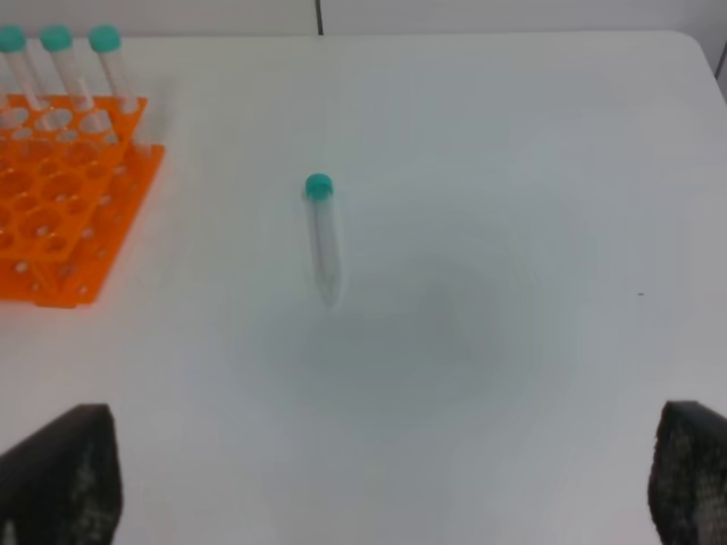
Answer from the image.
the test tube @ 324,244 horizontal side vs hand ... left
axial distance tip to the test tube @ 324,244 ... 37.5 centimetres
